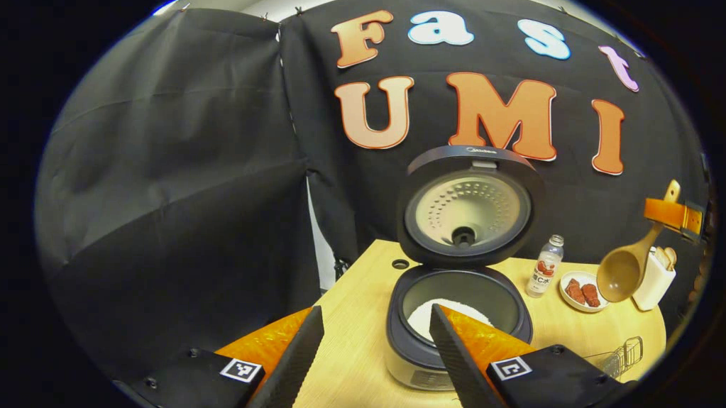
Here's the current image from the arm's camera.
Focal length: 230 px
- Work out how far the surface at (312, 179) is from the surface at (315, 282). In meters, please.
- Approximately 0.676m
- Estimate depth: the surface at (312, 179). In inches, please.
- Approximately 42.2in
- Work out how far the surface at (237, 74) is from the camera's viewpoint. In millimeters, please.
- Approximately 642mm
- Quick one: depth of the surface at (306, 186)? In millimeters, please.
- Approximately 1081mm
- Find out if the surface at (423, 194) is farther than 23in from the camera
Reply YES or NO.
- NO
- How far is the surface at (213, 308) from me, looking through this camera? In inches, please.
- Approximately 23.1in
